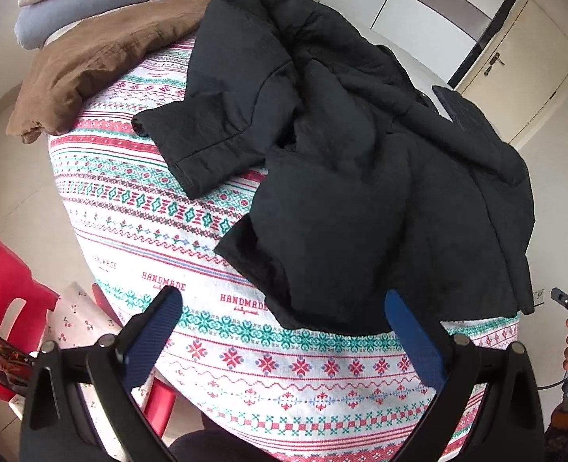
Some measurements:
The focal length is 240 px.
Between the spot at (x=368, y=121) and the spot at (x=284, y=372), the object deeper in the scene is the spot at (x=368, y=121).
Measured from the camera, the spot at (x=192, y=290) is 0.188 m away.
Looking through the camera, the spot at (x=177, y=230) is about 0.206 m away.
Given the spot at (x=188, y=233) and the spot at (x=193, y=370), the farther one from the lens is the spot at (x=188, y=233).
